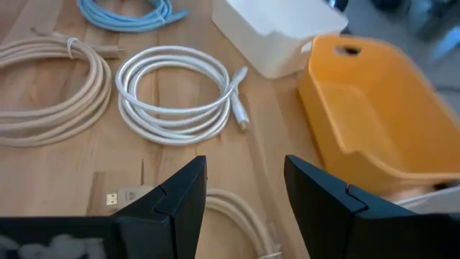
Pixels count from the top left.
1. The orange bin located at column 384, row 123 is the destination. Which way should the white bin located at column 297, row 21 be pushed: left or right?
right
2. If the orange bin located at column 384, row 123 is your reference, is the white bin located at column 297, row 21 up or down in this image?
up
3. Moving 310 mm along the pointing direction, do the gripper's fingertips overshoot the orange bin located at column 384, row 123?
Yes
